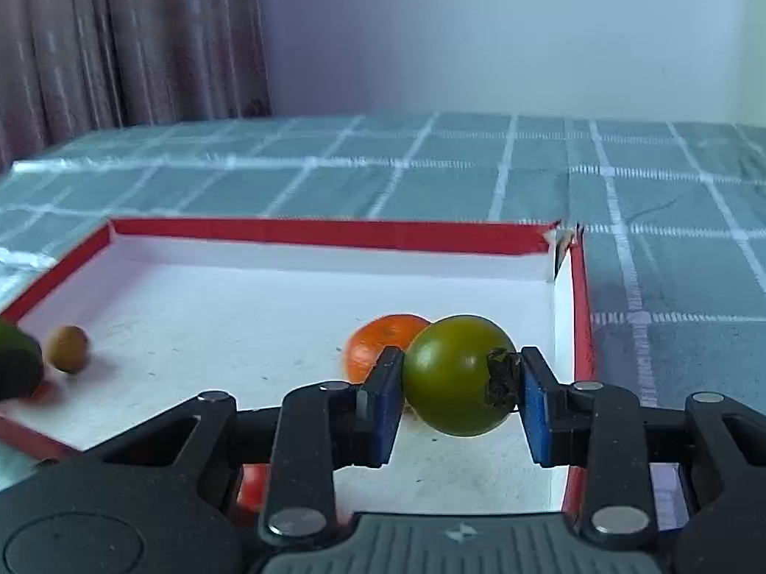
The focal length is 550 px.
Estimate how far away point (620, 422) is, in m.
0.082
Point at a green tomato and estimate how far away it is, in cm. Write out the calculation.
Location: (443, 374)
Endpoints: (451, 434), (463, 315)
Size in pixels = √((463 - 451)² + (434 - 315)²) = 120 px
True size ≈ 3.0 cm
Distance = focal length · true size / size in pixels = 550 · 3.0 / 120 = 13.8 cm
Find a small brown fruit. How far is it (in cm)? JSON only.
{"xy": [67, 347], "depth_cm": 23.8}
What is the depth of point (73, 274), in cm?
30.5
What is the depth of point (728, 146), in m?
0.532
